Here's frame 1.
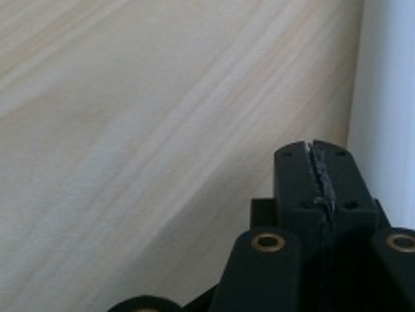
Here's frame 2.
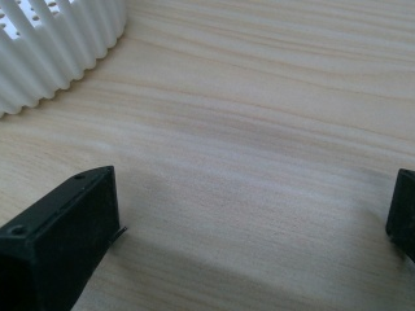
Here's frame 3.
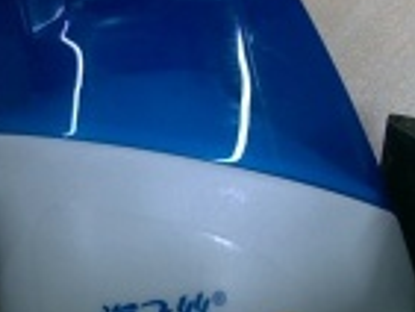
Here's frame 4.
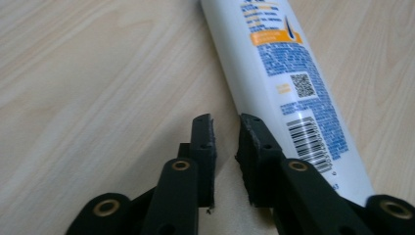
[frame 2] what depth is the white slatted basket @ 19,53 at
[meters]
It's 0.151 m away.
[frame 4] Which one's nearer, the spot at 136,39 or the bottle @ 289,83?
Looks like the bottle @ 289,83.
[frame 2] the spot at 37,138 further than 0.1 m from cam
yes
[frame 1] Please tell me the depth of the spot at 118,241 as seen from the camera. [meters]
Roughly 0.120 m from the viewpoint.
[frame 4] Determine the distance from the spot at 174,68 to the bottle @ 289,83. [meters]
They're about 0.071 m apart.
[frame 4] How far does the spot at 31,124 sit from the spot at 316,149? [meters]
Straight line: 0.145 m.
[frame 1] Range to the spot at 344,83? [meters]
Around 0.139 m.
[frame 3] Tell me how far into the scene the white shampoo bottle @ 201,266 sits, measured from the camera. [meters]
It's 0.072 m away.
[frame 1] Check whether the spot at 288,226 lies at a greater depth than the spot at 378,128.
no
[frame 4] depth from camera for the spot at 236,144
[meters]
0.130 m or so.
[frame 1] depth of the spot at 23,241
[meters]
It's 0.120 m away.
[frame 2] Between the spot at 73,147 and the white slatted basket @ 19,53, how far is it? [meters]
0.054 m or so.
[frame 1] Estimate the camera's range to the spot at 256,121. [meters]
Roughly 0.133 m.
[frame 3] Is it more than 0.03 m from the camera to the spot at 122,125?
yes
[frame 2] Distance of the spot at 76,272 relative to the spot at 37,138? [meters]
The distance is about 0.121 m.
